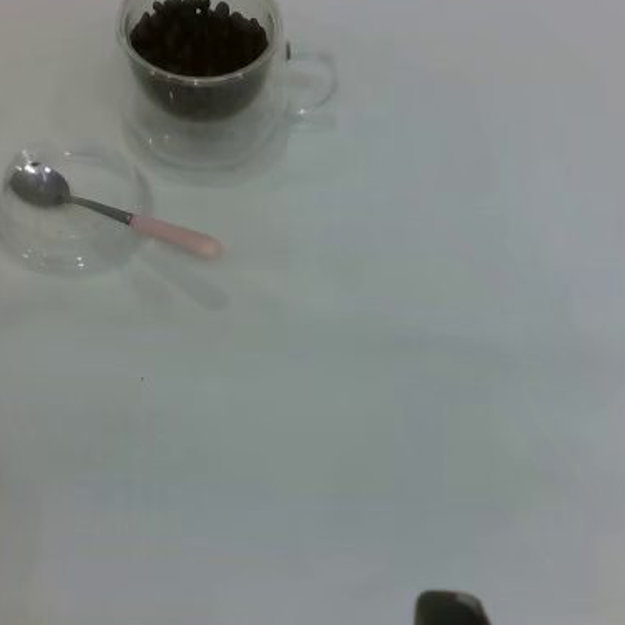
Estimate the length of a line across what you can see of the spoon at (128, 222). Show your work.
Real span ≈ 12.4 cm
Endpoints: (14, 174), (211, 258)
Span in the image = √((211 − 14)² + (258 − 174)²) = 214 px
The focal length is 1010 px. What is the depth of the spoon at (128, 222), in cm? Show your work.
Distance = focal length × real span / span in the image = 1010 × 12.4 / 214 = 58.5 cm
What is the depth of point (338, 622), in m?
0.466
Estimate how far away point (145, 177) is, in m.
0.585
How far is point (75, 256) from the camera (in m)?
0.555
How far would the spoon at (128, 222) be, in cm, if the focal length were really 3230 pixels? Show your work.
Distance = focal length × real span / span in the image = 3230 × 12.4 / 214 = 187.2 cm
